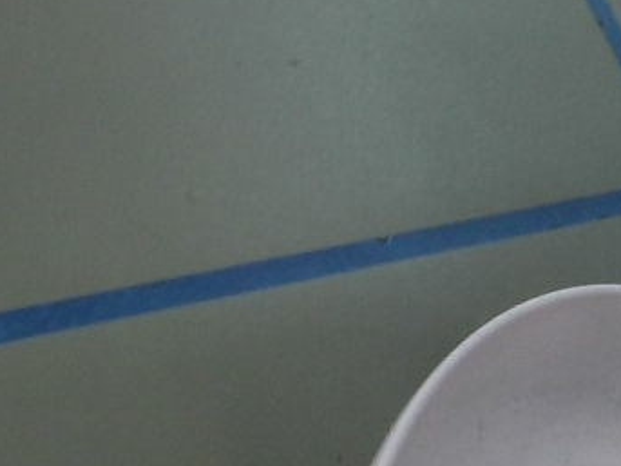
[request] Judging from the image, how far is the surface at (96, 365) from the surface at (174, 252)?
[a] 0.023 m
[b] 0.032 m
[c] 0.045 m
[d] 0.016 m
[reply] c
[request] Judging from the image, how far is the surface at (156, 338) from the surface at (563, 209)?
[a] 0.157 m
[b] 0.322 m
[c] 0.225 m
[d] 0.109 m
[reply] a
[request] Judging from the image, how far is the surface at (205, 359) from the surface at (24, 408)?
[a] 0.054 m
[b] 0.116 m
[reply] a
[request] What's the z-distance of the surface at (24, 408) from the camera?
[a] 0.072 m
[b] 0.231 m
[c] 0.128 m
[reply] b
